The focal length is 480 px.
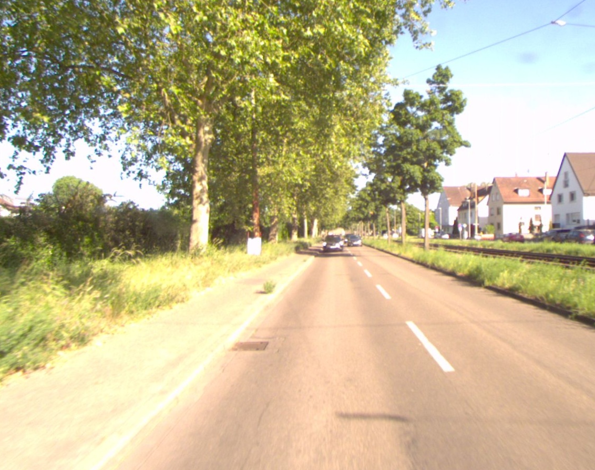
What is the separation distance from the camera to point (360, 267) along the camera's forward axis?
85.0ft

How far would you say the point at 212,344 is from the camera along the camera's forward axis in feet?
23.7

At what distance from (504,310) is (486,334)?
275 cm

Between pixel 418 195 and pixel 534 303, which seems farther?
pixel 418 195

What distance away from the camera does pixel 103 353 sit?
6809 mm

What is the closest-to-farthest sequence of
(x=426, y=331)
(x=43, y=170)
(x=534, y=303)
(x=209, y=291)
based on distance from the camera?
(x=426, y=331), (x=534, y=303), (x=209, y=291), (x=43, y=170)

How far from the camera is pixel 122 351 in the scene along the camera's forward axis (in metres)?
6.87

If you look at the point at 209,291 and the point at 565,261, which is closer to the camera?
the point at 209,291

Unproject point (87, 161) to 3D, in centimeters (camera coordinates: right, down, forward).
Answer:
(-831, -293, 1989)

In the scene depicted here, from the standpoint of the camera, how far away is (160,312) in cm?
950

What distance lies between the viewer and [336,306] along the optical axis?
12207mm

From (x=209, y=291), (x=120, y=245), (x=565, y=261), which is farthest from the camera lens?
(x=565, y=261)

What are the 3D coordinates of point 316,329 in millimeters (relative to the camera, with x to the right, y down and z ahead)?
(364, 1679, 8489)

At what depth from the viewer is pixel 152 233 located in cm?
2572

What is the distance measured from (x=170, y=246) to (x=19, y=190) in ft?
49.1

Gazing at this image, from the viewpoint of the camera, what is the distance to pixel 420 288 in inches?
605

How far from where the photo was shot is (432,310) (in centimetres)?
1089

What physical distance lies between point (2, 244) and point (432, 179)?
66.7 ft

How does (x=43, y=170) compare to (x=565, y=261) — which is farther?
(x=565, y=261)

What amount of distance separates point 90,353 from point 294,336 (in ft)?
9.96

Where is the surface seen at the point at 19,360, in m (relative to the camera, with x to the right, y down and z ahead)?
(-2.92, 1.33, 5.30)

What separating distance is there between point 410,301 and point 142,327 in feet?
22.8

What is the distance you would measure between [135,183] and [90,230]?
3232 mm
